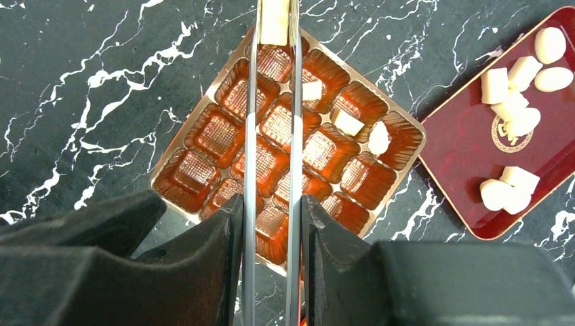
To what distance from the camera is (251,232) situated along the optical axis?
0.431 ft

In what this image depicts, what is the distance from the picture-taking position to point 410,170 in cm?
33.2

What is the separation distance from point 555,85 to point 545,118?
0.123 feet

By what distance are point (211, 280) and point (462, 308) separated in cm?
6.8

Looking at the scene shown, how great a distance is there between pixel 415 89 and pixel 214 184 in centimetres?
23.5

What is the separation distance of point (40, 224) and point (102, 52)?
0.281 meters

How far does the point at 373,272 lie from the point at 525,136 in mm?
407

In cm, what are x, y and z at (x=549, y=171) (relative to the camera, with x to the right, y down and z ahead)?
(31.7, 0.7, 35.2)

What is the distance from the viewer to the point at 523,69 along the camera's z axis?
0.317 metres

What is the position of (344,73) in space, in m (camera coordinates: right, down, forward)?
(0.047, -0.079, 0.249)

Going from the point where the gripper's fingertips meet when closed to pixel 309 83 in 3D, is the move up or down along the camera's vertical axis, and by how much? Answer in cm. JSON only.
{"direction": "up", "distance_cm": 9.2}

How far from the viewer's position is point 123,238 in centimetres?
7.0

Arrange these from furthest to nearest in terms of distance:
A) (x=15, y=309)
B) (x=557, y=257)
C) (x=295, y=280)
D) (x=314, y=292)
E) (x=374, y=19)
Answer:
(x=557, y=257)
(x=374, y=19)
(x=295, y=280)
(x=314, y=292)
(x=15, y=309)

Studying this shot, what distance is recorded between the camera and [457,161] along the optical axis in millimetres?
336

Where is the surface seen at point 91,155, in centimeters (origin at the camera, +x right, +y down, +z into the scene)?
(-19.2, -1.1, 28.5)

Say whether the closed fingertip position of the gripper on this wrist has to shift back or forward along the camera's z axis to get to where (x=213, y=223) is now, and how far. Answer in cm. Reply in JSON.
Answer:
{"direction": "back", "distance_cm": 4.7}

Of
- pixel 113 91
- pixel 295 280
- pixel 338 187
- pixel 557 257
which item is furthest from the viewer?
pixel 557 257

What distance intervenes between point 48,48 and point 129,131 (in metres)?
0.101

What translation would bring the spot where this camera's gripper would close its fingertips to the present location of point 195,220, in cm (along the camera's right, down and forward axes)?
(-6.7, 2.6, 8.9)

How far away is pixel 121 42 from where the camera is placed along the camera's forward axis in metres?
0.276

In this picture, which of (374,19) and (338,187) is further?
(374,19)

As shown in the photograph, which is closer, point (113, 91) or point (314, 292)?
point (314, 292)

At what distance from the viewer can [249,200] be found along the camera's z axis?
13.4 centimetres

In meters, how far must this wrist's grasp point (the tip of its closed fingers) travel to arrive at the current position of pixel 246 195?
0.019

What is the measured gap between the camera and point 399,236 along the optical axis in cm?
34.0

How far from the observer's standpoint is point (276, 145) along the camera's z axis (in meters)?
0.283
